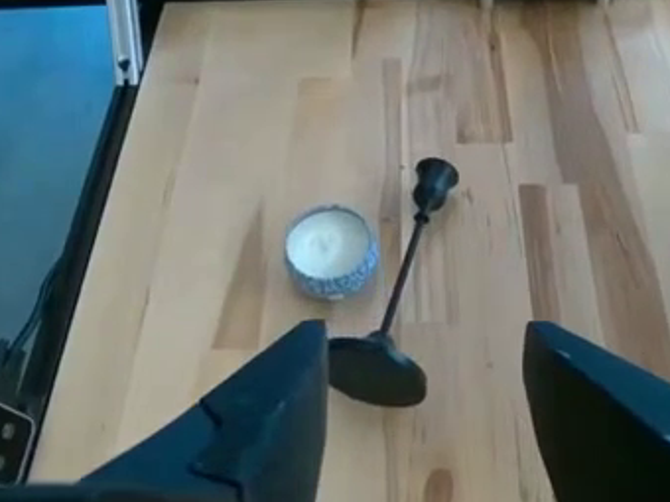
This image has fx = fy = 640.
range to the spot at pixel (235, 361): 0.436 m.
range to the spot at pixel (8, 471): 0.390 m.
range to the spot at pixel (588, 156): 0.492 m.
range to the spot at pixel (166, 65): 0.600 m.
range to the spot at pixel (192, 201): 0.511 m.
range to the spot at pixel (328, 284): 0.431 m.
